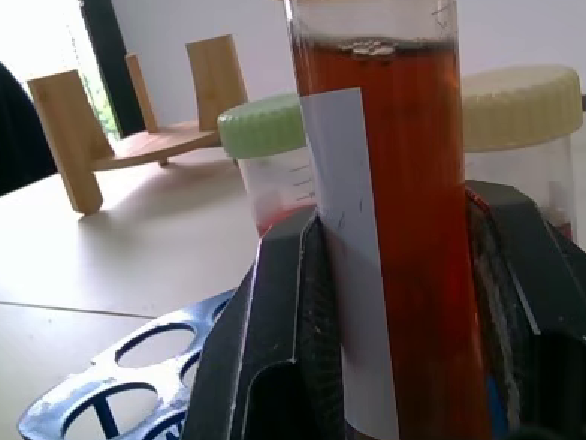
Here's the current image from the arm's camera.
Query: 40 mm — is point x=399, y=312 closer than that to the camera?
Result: no
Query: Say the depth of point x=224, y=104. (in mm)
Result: 593
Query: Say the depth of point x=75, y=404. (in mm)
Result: 176
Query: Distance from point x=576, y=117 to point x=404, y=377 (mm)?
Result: 69
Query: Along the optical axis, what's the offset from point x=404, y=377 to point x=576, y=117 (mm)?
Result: 29
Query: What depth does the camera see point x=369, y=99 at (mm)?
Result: 80
